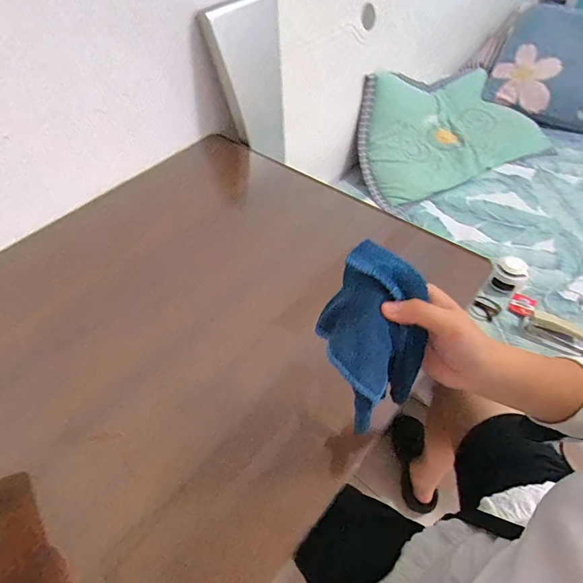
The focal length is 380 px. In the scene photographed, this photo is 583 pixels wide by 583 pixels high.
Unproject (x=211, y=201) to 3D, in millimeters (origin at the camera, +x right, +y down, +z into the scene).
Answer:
(-221, -247, 1040)

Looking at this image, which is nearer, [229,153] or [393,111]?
[229,153]

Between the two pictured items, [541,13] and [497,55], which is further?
[497,55]

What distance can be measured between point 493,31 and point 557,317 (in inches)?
57.60

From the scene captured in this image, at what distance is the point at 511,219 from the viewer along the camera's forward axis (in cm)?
109.6

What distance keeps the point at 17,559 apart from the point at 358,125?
1.23 meters

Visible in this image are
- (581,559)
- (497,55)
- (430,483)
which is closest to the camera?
(581,559)

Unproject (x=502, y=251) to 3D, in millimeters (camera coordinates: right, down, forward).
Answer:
(577, -110, 1034)

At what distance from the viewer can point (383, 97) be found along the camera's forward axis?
1.18 m

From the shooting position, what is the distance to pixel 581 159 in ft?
3.96

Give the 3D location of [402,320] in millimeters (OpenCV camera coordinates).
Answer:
(92, 24, 313)

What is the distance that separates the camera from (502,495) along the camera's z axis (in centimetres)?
54.8

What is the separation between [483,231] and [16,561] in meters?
1.19

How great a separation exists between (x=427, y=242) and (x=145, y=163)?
68.4 cm

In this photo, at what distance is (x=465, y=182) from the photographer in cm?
118.9

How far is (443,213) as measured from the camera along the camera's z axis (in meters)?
1.14

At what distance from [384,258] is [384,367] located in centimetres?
9.4

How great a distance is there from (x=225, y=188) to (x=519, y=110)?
108.5 cm

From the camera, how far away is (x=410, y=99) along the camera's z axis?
1253 millimetres

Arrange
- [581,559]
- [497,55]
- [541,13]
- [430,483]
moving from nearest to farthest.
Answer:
1. [581,559]
2. [430,483]
3. [541,13]
4. [497,55]

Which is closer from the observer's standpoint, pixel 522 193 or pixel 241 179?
pixel 241 179

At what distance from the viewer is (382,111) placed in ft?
3.90

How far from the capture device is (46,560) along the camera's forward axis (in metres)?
0.47
